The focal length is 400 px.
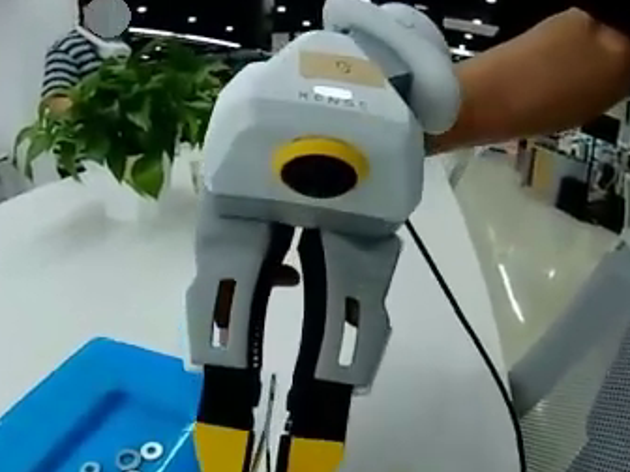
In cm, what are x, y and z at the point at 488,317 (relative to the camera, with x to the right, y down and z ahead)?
(21.3, 8.8, 44.2)

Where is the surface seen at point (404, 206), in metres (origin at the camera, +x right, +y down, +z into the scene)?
(0.031, -0.011, 0.134)

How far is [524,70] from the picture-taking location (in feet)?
0.710

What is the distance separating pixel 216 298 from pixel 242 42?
5905 millimetres

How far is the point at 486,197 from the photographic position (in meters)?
4.573

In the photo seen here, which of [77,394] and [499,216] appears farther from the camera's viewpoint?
[499,216]

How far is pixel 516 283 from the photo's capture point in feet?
8.350

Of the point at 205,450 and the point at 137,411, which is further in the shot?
the point at 137,411

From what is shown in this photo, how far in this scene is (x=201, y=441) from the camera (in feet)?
0.404

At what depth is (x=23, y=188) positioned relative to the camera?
2.319m

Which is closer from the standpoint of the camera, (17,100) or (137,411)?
(137,411)

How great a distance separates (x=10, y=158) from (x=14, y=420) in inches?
113.45

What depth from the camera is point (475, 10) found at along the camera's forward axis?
4.473 m

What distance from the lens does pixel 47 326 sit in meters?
0.352

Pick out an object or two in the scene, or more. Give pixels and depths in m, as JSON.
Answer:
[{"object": "blue plastic container", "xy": [29, 452], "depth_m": 0.183}]

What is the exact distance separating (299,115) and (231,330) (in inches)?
3.22

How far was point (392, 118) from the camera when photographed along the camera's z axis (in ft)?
0.346

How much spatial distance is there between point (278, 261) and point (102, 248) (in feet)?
1.670
